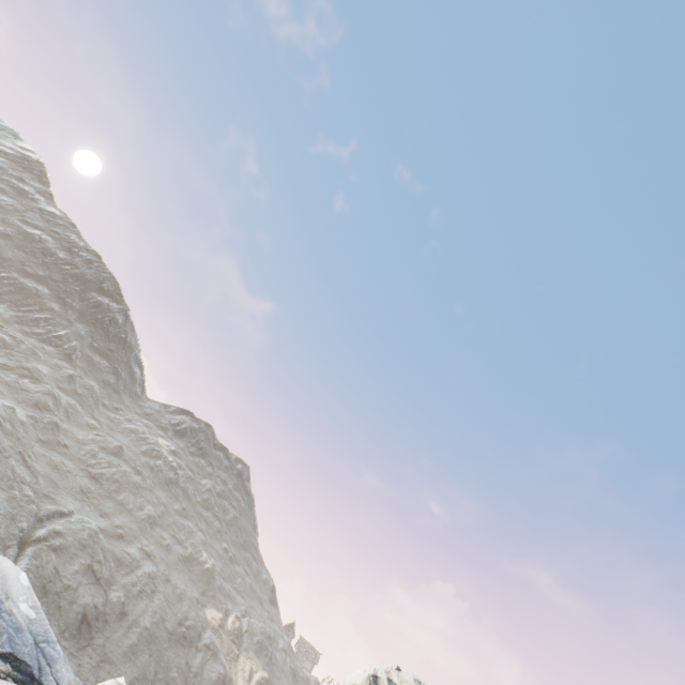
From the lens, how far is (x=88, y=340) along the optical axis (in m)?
73.5

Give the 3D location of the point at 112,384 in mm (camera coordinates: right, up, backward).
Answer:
(-51195, -9428, -76375)

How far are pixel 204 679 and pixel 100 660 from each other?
15.5m

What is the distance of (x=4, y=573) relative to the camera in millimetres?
11406

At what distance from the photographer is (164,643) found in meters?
32.4

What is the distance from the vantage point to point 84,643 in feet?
80.6

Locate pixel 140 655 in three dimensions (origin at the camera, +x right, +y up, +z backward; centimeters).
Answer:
(-1691, -2624, -2870)

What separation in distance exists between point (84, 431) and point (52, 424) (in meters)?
10.00

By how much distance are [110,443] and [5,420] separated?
24.4m

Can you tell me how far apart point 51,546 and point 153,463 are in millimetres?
41683

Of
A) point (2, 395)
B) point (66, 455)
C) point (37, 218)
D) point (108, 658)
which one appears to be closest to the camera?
point (108, 658)

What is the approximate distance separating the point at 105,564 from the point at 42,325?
5075 cm

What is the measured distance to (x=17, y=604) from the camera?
11086 millimetres

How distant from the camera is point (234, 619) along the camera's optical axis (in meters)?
50.7

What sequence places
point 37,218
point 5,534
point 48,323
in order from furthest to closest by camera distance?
point 37,218 → point 48,323 → point 5,534

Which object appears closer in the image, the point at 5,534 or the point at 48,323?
the point at 5,534

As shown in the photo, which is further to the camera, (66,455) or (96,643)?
(66,455)

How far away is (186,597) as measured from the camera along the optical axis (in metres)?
43.2

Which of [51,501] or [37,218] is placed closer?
[51,501]

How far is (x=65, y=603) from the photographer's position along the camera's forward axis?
25.0 metres

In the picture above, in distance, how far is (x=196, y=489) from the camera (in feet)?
257

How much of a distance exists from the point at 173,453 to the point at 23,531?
5703cm

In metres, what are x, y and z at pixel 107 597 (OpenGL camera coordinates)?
(-20.65, -22.44, -30.11)
